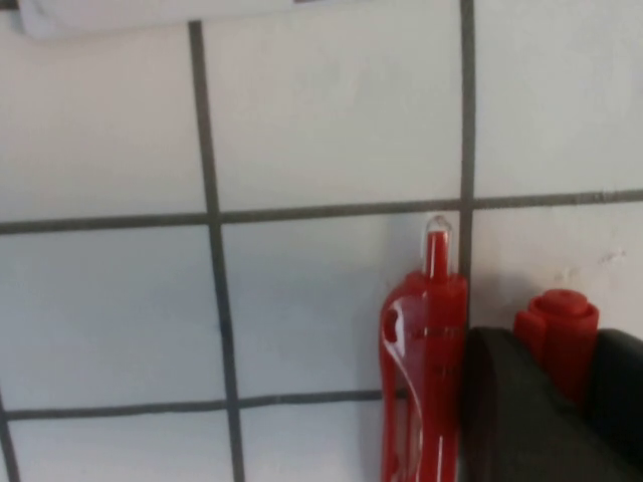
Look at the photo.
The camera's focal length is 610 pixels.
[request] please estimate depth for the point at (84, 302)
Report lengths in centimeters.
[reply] roughly 13.6 cm
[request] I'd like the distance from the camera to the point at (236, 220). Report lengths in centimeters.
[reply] roughly 13.3 cm
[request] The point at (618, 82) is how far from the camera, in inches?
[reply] roughly 5.0 in
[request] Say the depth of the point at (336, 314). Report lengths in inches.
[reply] roughly 5.4 in
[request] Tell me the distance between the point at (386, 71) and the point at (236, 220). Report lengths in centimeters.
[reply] roughly 4.5 cm
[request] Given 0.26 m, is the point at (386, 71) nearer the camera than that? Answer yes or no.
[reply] yes
